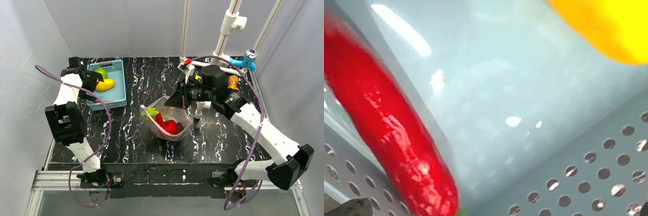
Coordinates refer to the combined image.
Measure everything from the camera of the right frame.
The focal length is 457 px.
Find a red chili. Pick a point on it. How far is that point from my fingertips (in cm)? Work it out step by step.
Where the fingertips would meet: pixel (501, 212), depth ≈ 14.9 cm
Red chili: pixel (378, 112), depth ≈ 20.0 cm
Ahead = object depth − fingertip depth = 20.0 − 14.9 = 5.1 cm
Right of the fingertips ≈ -5.5 cm
Down from the fingertips ≈ -3.8 cm
Distance = √(ahead² + right² + down²) = √(5.1² + (-5.5)² + (-3.8)²) = 8.4 cm
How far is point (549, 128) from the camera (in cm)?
29.0
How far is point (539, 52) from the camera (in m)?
0.252
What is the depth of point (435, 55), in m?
0.227
